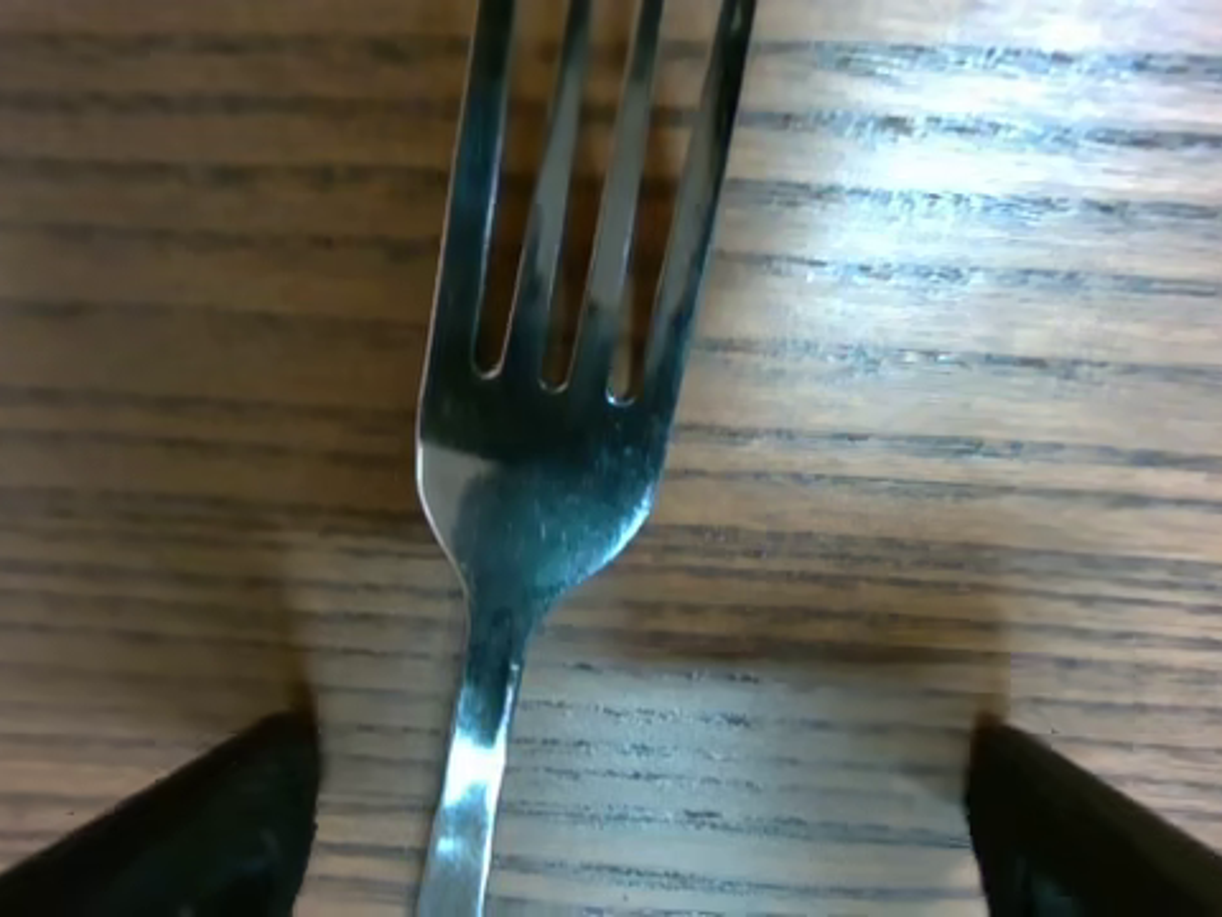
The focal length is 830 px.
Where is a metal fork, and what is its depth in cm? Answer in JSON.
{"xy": [543, 436], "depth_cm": 8.1}
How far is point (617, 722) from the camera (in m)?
0.094
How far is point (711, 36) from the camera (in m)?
0.071
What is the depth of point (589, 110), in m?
0.073
